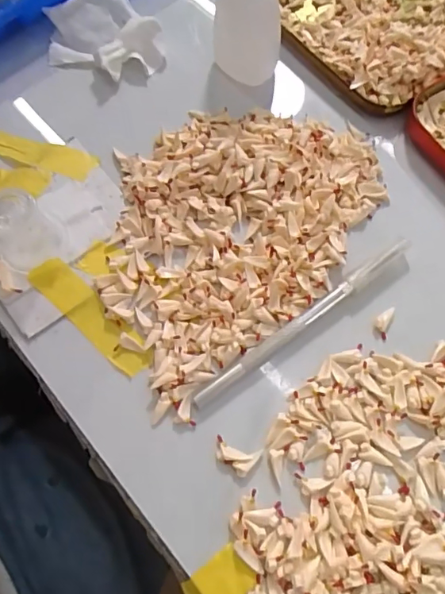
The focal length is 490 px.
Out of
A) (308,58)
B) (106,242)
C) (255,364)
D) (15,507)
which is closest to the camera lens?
(255,364)

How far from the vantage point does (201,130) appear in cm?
30.4

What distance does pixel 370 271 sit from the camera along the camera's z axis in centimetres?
26.8

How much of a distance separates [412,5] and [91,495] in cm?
44.7

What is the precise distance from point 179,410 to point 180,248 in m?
0.091

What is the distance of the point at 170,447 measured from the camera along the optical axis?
0.245 m

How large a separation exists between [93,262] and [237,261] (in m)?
0.081

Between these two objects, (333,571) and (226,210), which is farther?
(226,210)

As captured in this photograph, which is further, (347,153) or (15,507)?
(15,507)

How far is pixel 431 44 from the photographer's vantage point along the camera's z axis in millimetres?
311

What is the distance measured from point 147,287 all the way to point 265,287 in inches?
2.54

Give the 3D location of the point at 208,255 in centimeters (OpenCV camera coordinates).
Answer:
(-0.8, -2.4, 27.8)

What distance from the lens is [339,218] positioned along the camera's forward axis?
11.04 inches

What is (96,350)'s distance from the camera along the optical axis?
10.29 inches

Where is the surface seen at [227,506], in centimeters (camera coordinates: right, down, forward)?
(0.2, 9.7, 23.4)

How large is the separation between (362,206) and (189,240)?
0.103 metres

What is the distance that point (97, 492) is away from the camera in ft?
1.324

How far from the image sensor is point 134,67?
1.077 feet

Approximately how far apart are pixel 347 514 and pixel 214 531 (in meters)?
0.061

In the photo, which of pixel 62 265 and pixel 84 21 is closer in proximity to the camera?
pixel 62 265

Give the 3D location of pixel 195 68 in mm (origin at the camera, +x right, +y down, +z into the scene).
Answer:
(-19, -159, 336)

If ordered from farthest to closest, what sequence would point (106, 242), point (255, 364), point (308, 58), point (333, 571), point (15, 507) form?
point (15, 507)
point (308, 58)
point (106, 242)
point (255, 364)
point (333, 571)

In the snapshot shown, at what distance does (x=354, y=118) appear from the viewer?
31.2cm
